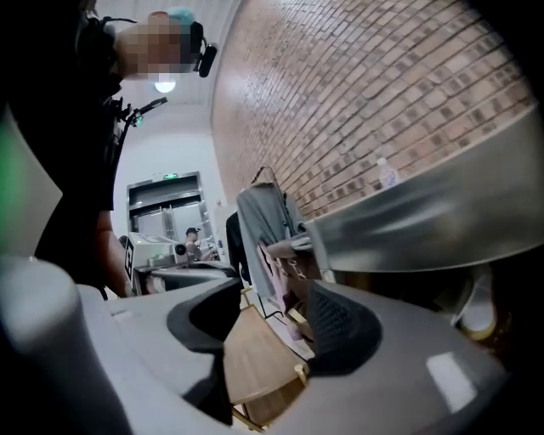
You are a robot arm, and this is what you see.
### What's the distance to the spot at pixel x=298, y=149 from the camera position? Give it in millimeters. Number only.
764

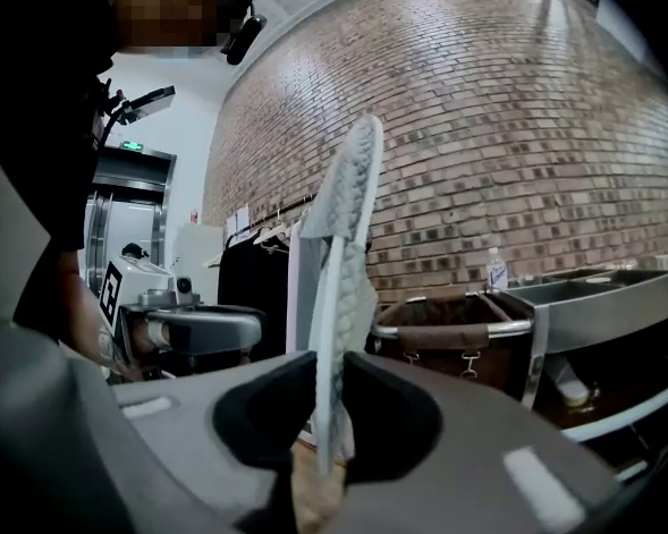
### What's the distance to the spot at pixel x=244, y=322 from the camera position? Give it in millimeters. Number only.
112

